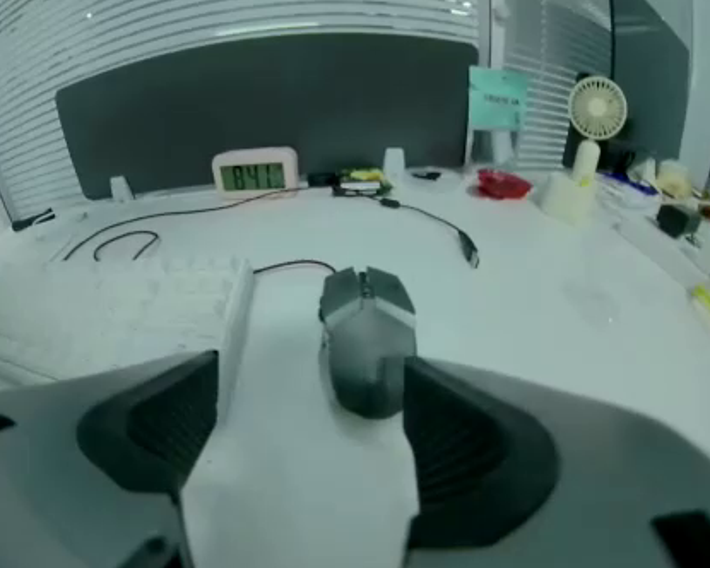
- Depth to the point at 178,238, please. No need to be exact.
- About 0.29 metres.
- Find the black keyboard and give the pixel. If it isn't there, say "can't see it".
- can't see it
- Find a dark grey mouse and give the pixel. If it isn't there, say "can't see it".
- 365,339
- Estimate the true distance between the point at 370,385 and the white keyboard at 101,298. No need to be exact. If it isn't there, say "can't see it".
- About 0.21 metres.
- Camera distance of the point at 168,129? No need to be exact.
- About 0.31 metres.
